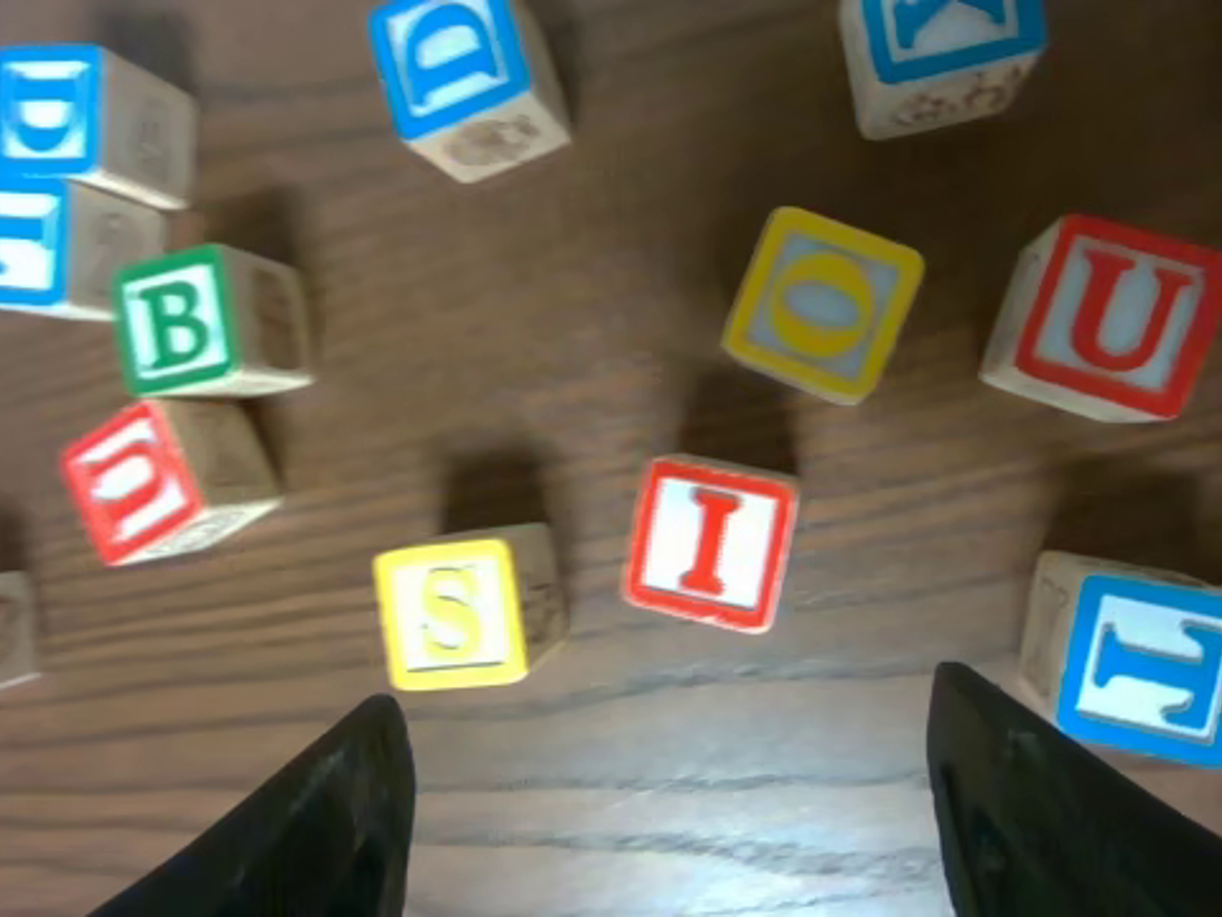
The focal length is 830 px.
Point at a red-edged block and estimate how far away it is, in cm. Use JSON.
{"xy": [716, 510], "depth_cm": 16.1}
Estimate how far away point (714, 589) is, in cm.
16.2
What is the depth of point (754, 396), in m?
0.19
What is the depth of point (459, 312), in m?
0.20
